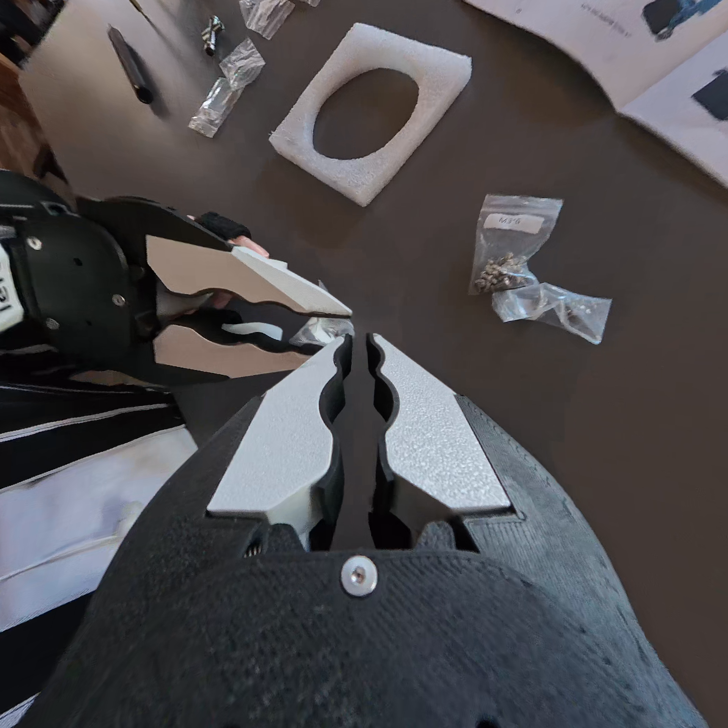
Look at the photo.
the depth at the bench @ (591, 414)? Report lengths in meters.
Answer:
Around 0.158 m
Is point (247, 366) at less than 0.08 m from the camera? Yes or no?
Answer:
No
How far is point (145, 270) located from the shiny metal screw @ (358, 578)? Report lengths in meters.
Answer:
Around 0.167 m
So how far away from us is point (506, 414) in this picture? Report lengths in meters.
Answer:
Around 0.172 m
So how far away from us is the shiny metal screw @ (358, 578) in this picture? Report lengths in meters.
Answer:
Around 0.053 m
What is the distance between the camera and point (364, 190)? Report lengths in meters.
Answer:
Around 0.216 m
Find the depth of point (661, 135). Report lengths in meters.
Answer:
Around 0.166 m
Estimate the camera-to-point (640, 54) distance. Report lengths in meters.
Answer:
Around 0.173 m
